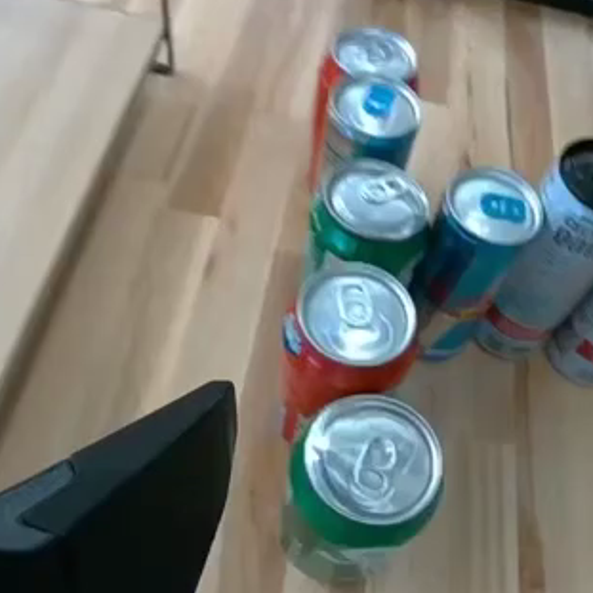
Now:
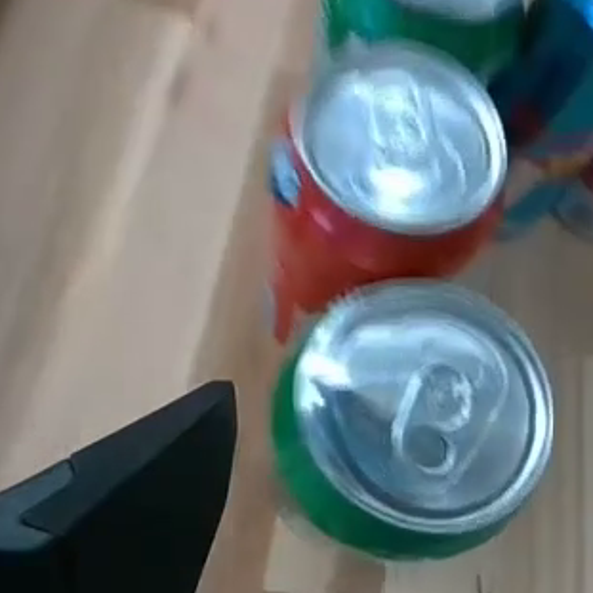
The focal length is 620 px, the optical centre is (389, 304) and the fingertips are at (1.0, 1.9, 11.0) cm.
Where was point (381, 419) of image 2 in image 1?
[347, 467]
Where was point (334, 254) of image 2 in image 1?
[322, 381]
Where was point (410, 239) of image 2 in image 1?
[365, 369]
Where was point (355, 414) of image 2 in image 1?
[334, 464]
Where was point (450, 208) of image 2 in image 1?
[386, 351]
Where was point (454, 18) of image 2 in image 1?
[387, 238]
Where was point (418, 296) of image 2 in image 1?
[367, 402]
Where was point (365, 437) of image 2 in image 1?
[344, 477]
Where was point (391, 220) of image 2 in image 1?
[353, 359]
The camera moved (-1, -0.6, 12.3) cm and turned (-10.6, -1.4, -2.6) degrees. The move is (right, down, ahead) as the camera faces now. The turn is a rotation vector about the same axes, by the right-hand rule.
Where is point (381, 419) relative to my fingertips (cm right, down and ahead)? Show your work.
Same point in image 1: (347, 467)
Lens distortion: small
Corrected for the turn = (347, 467) rotated by (10.6, 1.4, 2.6) degrees = (359, 347)
Disparity in y = 347 - 419 = -72 px
Pixels from centre = 347 - 304 = 43 px
Depth = (focal length × move down - pixels from centre × move ahead) / disparity = (620 × (-0.6) - 43 × 12.3) / (-72) = (-372 - 528.9) / (-72) = -900.9 / (-72) = 12.5 cm
Right of the camera = (x - centre x) × depth / focal length = (381 - 389) × 12.5 / 620 = -0.2 cm
Down from the camera = (y - centre y) × depth / focal length = (419 - 304) × 12.5 / 620 = 2.3 cm
From the fingertips = (right, down, depth) - fingertips = (-0.2, 2.3, 12.5) - (1.0, 1.9, 11.0) = (-1.2, 0.4, 1.5) cm
Between the fingers? maybe
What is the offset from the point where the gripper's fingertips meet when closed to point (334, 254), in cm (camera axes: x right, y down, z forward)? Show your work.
Same point in image 1: (322, 381)
Lens distortion: small
Corrected for the turn = (322, 381) rotated by (10.6, 1.4, 2.6) degrees = (337, 263)
Disparity in y = 263 - 254 = 9 px, too small to triangulate
Depth by eye ≈ 15.4 cm
Right of the camera = (x - centre x) × depth / focal length = (334 - 389) × 15.4 / 620 = -1.4 cm
Down from the camera = (y - centre y) × depth / focal length = (254 - 304) × 15.4 / 620 = -1.2 cm
From the fingertips = (right, down, depth) - fingertips = (-1.4, -1.2, 15.4) - (1.0, 1.9, 11.0) = (-2.4, -3.1, 4.4) cm
Between the fingers? no
